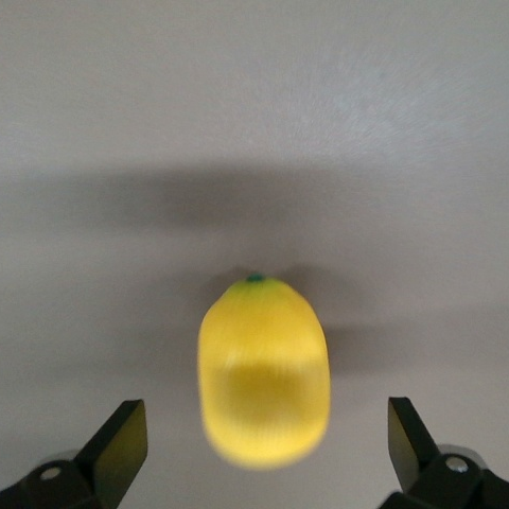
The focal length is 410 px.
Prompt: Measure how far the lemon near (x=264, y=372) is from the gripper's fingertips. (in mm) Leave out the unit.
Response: 14

